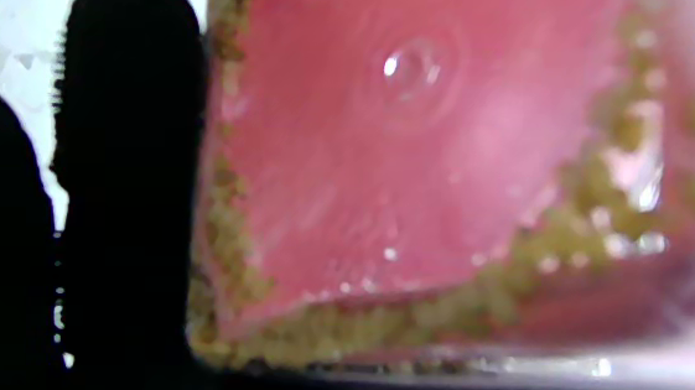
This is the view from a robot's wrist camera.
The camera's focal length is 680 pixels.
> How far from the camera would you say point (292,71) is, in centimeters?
7.8cm
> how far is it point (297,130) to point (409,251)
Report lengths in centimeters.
1.9cm
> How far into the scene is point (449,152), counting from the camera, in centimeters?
6.8cm
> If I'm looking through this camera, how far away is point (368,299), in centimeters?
7.2cm
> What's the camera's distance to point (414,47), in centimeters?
7.0cm
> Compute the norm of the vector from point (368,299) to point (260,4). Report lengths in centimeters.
3.7cm
